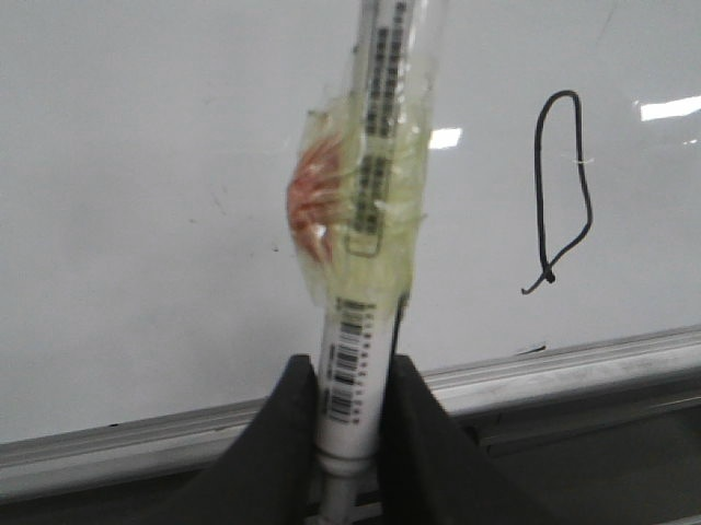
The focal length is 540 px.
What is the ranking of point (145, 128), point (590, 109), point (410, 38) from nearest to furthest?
point (410, 38)
point (145, 128)
point (590, 109)

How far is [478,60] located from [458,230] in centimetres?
6.4

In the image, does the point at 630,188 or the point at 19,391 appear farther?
the point at 630,188

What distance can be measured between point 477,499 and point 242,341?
14.6cm

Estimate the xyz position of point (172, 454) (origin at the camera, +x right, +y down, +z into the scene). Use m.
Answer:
(-0.066, 0.079, 0.202)

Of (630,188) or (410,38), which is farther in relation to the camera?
(630,188)

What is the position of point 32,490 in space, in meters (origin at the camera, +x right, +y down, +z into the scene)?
(-0.115, 0.090, 0.196)

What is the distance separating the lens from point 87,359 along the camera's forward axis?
195 mm

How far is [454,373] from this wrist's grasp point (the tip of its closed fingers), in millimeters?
111

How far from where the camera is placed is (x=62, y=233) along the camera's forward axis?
188mm

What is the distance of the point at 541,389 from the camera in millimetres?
221

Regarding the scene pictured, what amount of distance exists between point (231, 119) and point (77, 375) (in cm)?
10.7

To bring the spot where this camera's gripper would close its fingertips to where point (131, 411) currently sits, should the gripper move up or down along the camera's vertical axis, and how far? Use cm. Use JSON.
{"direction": "down", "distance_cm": 3.0}

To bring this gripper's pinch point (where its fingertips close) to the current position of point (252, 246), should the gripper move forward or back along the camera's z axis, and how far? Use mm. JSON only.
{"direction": "forward", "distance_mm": 81}

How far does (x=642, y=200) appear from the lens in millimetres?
221

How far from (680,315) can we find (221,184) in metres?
0.197

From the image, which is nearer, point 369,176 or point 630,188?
point 369,176

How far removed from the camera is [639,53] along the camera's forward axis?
0.693 ft

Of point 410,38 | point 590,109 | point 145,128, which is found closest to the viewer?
point 410,38

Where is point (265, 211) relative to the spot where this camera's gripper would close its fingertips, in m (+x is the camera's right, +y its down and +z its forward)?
(-0.031, -0.044, 0.079)

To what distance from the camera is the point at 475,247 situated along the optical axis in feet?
0.698

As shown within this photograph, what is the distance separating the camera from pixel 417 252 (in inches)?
8.27

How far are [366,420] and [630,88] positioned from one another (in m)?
0.180

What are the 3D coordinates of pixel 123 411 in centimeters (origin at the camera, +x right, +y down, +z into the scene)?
(-8.4, 6.3, 20.0)

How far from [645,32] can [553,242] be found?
0.288 feet

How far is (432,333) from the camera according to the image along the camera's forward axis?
0.215 m

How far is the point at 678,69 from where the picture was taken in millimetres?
215
